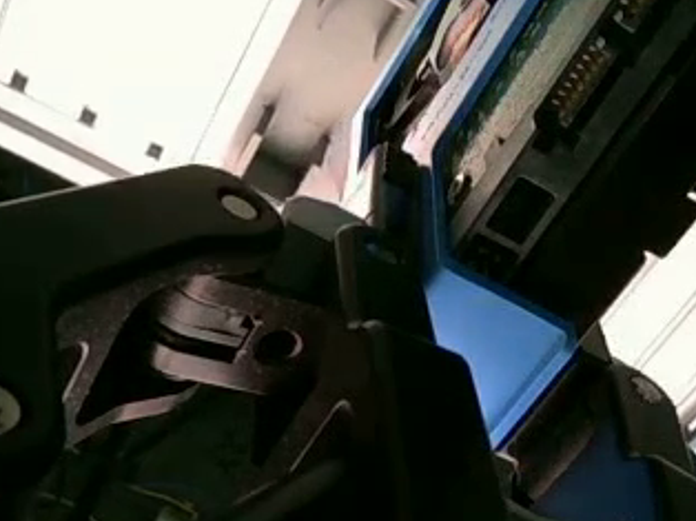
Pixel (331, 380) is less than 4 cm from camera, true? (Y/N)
N
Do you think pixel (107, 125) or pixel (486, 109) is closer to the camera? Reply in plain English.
Pixel (486, 109), by the look of it.
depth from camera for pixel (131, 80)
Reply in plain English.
I'd say 48.1 cm.
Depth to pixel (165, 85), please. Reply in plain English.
I'd say 48.1 cm.
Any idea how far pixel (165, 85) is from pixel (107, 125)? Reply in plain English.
approx 4.2 cm
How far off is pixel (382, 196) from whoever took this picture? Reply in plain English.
That's 14.6 cm.
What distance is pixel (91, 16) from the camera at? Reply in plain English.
About 46.6 cm from the camera.
